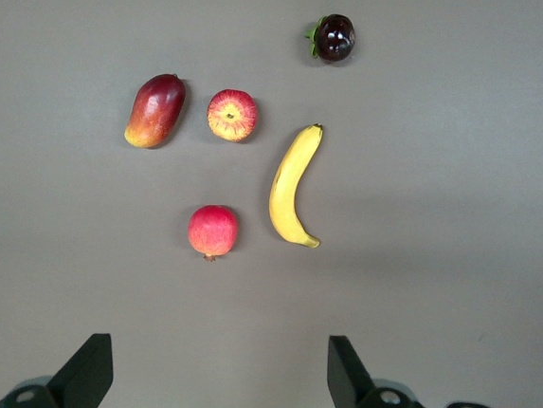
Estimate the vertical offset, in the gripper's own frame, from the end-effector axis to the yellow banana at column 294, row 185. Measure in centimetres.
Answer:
Up 7.3 centimetres.
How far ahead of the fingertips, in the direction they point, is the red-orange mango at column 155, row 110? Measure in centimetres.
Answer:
38.7 centimetres.
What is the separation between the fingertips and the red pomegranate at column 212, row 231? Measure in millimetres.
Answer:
383 millimetres.
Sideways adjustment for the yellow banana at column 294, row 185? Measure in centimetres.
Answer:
Right 8.7 centimetres.
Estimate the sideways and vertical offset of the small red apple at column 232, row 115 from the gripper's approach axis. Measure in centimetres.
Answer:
Left 0.5 centimetres and up 17.2 centimetres.
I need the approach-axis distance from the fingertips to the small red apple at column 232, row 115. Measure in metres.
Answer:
0.369 metres.
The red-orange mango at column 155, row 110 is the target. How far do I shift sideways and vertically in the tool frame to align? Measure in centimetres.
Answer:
Left 11.7 centimetres and up 18.2 centimetres.
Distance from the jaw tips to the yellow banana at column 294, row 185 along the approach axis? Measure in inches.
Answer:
15.8 inches.
